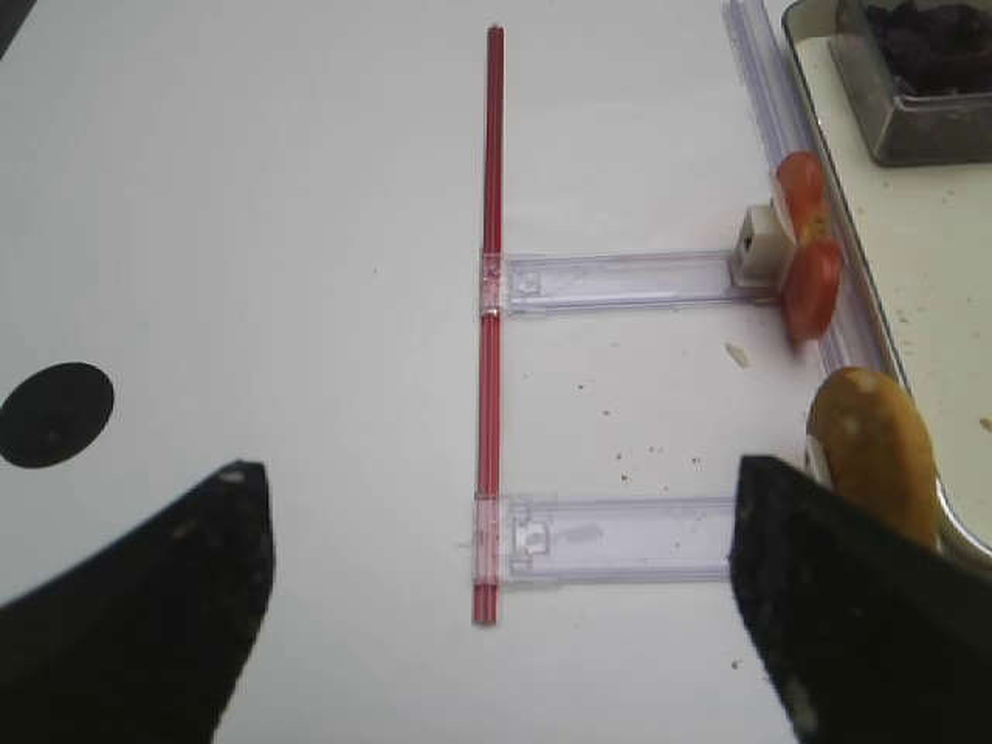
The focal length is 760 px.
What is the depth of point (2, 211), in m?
0.47
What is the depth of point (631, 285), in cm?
40.0
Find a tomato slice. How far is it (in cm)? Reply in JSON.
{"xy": [811, 287], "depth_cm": 33.5}
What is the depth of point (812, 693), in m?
0.10
